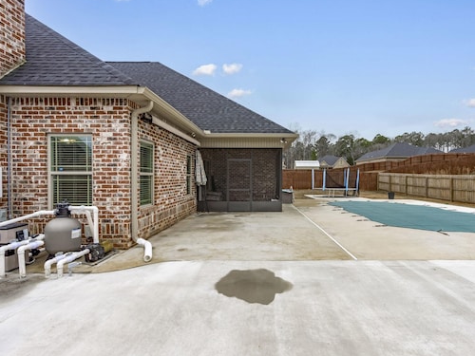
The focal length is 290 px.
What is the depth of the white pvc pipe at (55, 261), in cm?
411.7
